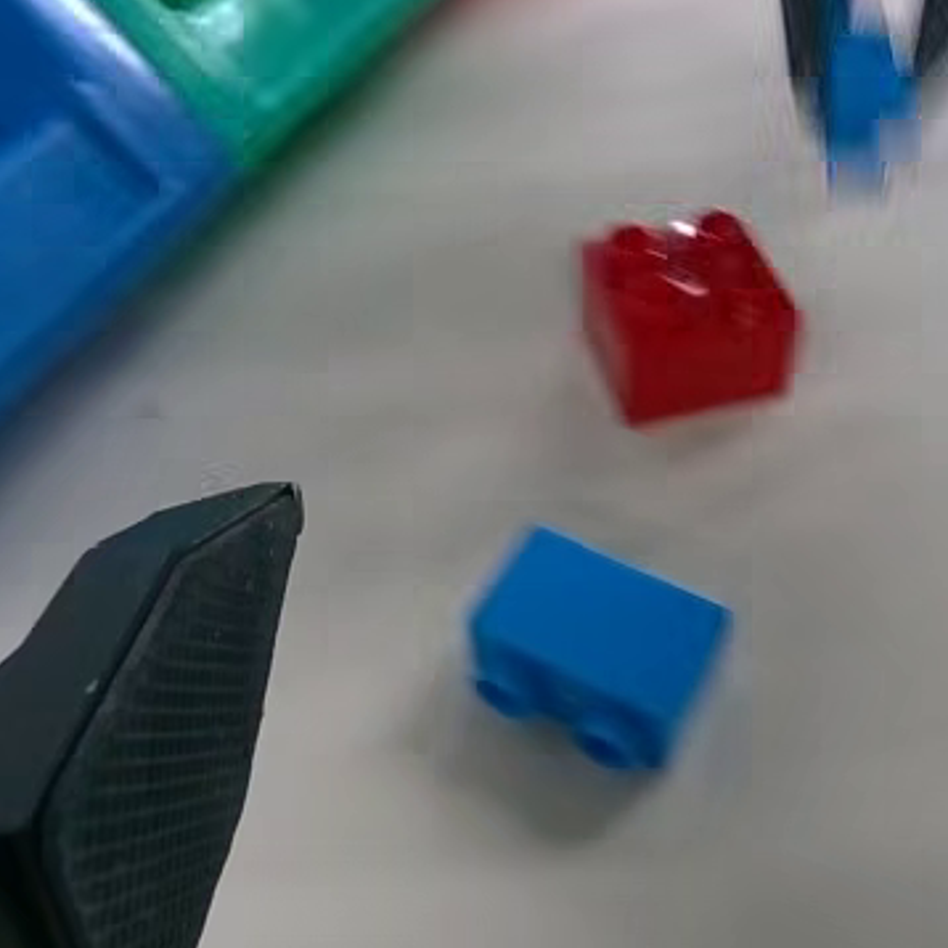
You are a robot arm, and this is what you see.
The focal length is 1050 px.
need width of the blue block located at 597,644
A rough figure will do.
3 cm
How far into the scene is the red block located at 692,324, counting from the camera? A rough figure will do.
18 cm
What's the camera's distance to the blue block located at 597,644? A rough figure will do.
14 cm
